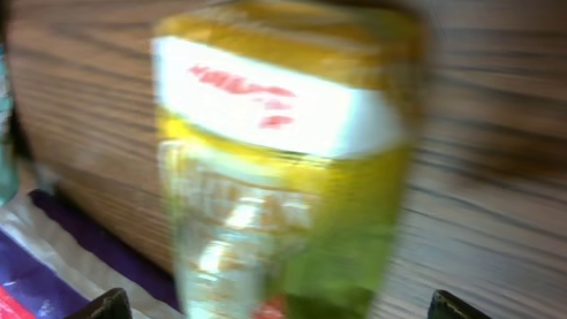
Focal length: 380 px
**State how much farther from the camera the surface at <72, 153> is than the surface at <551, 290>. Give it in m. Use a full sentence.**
The additional distance from the camera to the surface at <72, 153>, beyond the surface at <551, 290>, is 0.078 meters.

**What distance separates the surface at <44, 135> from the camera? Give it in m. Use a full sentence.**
In camera coordinates, the surface at <44, 135> has a depth of 0.194 meters.

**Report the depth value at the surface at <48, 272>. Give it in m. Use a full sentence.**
Along the camera's viewing axis, the surface at <48, 272> is 0.172 meters out.

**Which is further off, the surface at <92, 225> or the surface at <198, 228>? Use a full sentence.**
For the surface at <92, 225> versus the surface at <198, 228>, the deeper object is the surface at <92, 225>.

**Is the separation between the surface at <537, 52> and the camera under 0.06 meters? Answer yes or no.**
No.

